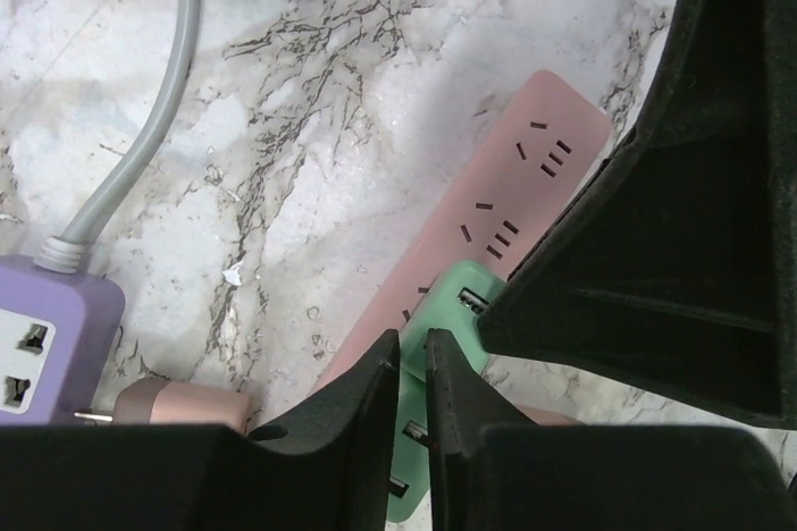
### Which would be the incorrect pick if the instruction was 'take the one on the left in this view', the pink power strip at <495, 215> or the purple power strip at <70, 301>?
the pink power strip

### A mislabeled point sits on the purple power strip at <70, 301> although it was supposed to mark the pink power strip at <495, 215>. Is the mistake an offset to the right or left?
left

